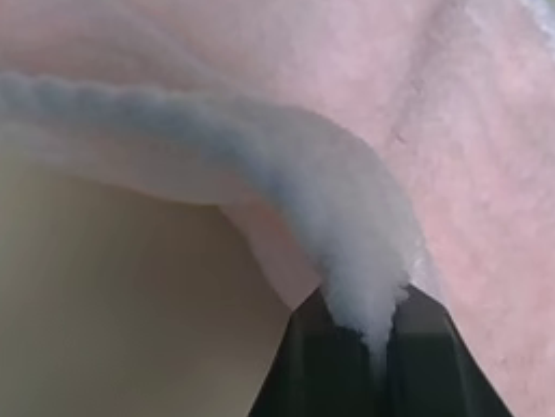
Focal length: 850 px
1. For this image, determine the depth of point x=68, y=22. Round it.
around 26 cm
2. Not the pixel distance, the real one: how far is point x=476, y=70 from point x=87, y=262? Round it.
around 13 cm
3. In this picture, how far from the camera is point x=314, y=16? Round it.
around 26 cm
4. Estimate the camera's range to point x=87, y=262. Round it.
around 24 cm
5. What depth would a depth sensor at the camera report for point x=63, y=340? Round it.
around 23 cm
